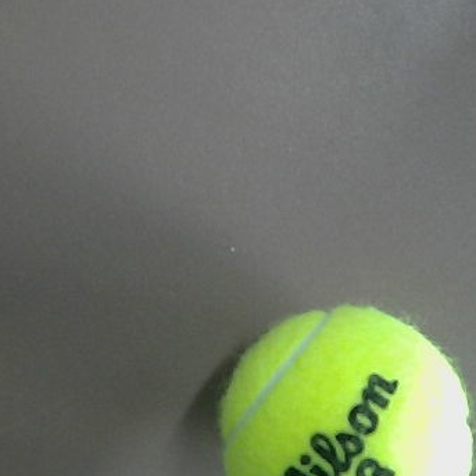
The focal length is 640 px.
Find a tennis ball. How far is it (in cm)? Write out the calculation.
Location: (344, 429)
Edge pixels: (223, 449), (466, 424)
Apparent size = √((466 - 223)² + (449 - 424)²) = 244 px
True size ≈ 6.2 cm
Distance from the camera = focal length × true size / apparent size = 640 × 6.2 / 244 = 16.3 cm
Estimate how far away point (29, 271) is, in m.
0.20
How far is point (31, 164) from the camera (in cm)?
19.9
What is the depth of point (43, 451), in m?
0.20
